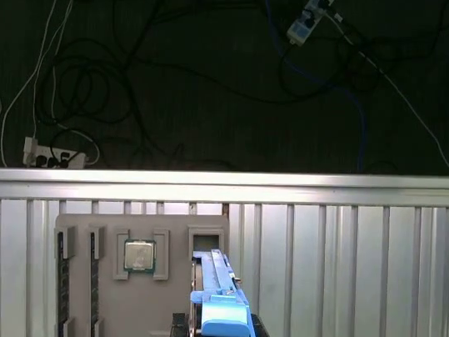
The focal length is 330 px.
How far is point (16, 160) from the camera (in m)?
1.226
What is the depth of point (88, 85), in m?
1.223
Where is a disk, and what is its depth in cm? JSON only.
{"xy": [225, 326], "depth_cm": 12.3}
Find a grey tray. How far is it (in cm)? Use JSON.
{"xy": [141, 317], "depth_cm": 39.3}
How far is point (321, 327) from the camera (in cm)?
40.4
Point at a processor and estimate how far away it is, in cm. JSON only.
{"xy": [138, 256], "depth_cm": 38.0}
